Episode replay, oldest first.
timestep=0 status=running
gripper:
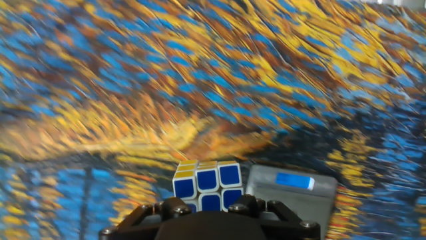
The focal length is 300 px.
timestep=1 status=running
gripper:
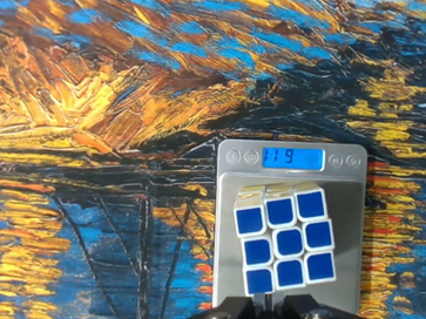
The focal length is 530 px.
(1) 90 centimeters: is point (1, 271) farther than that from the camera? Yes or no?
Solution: No.
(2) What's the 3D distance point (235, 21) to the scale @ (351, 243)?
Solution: ~17.6 centimeters.
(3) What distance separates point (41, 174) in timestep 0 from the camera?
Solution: ~36.7 centimeters.
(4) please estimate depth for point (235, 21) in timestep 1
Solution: ~37.0 centimeters.
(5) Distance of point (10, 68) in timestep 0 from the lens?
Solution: ~35.0 centimeters.
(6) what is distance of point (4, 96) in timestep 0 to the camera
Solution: ~35.4 centimeters.
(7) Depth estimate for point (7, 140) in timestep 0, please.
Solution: ~36.5 centimeters.
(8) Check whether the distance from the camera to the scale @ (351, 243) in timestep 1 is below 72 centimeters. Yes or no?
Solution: Yes.
